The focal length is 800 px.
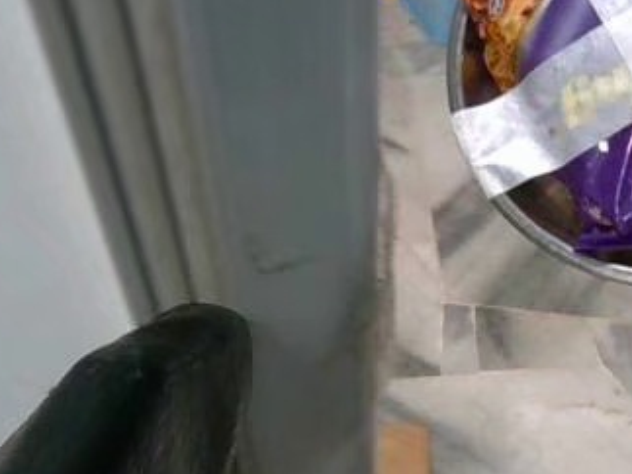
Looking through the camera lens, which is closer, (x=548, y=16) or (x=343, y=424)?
(x=343, y=424)

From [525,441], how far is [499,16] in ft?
2.542

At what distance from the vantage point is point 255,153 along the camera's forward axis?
95 millimetres

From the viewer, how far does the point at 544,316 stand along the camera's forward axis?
111.2 cm

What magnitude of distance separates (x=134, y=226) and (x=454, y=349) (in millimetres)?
1007

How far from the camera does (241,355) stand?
0.096m

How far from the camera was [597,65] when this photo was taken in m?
0.268

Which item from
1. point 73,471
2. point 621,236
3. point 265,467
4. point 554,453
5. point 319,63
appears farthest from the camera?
point 554,453

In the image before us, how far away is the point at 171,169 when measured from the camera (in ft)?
0.304

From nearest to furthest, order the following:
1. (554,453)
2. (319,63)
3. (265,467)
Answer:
(319,63) → (265,467) → (554,453)

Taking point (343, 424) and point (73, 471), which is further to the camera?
point (343, 424)

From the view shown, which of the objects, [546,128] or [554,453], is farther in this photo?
[554,453]

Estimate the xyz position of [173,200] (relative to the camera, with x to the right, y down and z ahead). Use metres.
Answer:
(-0.016, -0.004, 0.096)

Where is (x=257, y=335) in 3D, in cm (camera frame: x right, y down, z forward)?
(-0.8, 1.4, 11.0)

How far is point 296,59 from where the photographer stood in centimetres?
9.1

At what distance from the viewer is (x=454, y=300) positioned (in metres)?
1.137

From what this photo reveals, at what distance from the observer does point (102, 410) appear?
7.2 centimetres

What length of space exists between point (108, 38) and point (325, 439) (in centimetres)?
7.7

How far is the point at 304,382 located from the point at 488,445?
89.8cm

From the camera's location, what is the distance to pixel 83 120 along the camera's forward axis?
0.092 m

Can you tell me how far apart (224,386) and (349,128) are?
0.035 m

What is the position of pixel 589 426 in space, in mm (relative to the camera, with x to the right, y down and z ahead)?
(352, 244, 971)

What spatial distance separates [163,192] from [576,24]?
0.221m
